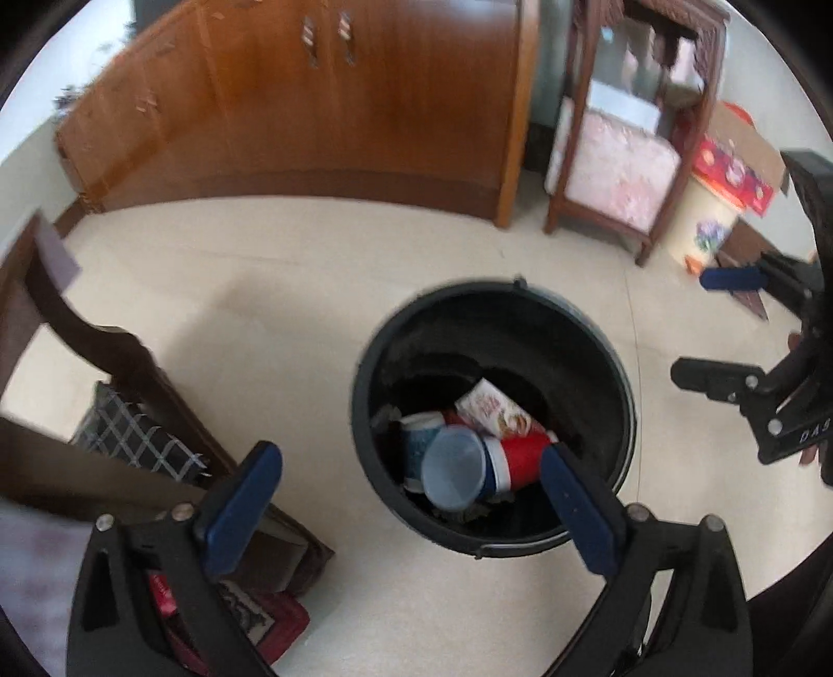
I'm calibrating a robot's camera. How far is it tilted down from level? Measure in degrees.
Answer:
56 degrees
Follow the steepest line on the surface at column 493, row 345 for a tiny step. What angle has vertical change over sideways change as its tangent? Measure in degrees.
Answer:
83 degrees
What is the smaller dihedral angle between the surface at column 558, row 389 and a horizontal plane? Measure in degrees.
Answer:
85 degrees
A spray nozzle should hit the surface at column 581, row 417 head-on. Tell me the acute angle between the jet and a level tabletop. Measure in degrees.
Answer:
4 degrees
